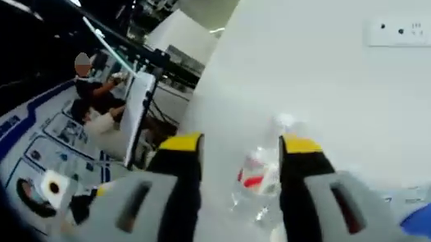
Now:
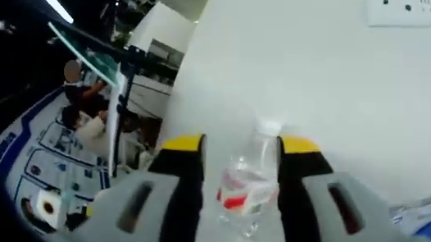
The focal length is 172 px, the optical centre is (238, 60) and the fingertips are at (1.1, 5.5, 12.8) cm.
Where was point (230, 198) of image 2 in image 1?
[249, 178]
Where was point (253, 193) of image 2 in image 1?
[269, 174]
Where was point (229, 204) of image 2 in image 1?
[249, 183]
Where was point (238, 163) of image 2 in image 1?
[258, 150]
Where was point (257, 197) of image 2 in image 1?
[272, 178]
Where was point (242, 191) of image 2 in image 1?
[260, 171]
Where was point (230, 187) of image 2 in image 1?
[250, 169]
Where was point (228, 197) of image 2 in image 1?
[247, 177]
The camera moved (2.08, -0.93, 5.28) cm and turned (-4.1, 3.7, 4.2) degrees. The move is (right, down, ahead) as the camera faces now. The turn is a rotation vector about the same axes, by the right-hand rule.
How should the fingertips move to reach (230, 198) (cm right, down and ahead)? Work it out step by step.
In image 1: (249, 178)
Lens distortion: too large to triangulate
Depth by eye ≈ 13.8 cm
Right of the camera ≈ -0.8 cm
Down from the camera ≈ 14.5 cm
Offset = (right, down, depth) - fingertips = (-0.8, 14.5, 13.8) - (1.1, 5.5, 12.8) = (-1.9, 9.0, 1.0) cm
Between the fingers? no
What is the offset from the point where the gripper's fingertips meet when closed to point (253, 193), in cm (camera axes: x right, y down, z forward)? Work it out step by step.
In image 1: (269, 174)
Lens distortion: too large to triangulate
Depth by eye ≈ 13.3 cm
Right of the camera ≈ 1.5 cm
Down from the camera ≈ 13.2 cm
Offset = (right, down, depth) - fingertips = (1.5, 13.2, 13.3) - (1.1, 5.5, 12.8) = (0.4, 7.7, 0.5) cm
Between the fingers? no
